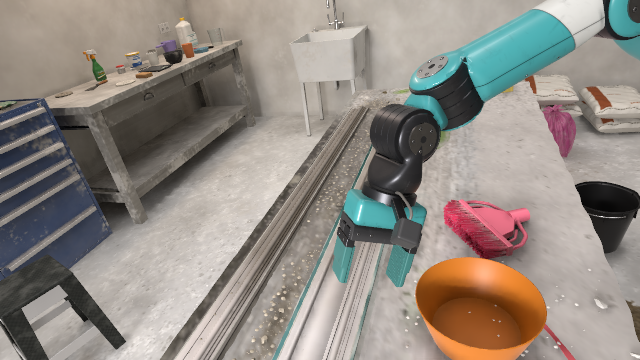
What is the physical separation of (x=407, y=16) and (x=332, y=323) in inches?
128.73

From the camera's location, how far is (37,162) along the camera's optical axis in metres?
2.169

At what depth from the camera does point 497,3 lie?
314.1 centimetres

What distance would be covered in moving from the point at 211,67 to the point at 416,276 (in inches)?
121.03

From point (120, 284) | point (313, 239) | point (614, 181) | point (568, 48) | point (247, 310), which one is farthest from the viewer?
point (614, 181)

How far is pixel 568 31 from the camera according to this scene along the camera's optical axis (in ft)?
1.461

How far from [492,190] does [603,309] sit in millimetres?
417

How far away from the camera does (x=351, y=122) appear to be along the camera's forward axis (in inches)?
61.62

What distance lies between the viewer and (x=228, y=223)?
255.3 centimetres

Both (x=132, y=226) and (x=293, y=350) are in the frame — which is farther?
(x=132, y=226)

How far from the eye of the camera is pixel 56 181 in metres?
2.275

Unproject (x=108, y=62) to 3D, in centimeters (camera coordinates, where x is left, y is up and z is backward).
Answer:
(171.9, 95.5, -312.0)

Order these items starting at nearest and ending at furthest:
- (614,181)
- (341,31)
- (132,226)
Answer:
1. (614,181)
2. (132,226)
3. (341,31)

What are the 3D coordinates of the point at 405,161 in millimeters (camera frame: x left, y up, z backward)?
(-100, 22, -450)

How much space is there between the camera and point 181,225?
2616 mm

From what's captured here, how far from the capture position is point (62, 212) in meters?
2.316

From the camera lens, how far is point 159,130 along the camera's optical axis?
3.675 m

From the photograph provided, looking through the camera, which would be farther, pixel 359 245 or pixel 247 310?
pixel 359 245

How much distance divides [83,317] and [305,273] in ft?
5.448

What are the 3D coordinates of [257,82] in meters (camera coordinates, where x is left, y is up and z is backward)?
(0.681, 1.063, -4.184)

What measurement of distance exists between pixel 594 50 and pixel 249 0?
3064mm

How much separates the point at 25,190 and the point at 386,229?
93.00 inches

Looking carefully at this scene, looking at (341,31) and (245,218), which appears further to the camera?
(341,31)
